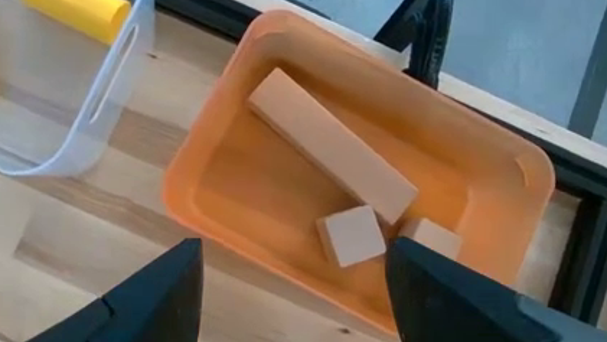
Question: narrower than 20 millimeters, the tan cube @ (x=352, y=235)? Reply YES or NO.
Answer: NO

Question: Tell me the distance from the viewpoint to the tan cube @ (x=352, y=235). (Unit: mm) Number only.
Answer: 276

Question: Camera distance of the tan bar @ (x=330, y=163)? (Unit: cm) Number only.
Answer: 29.8

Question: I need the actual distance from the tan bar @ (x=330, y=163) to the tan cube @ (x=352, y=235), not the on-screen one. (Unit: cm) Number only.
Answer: 4.9

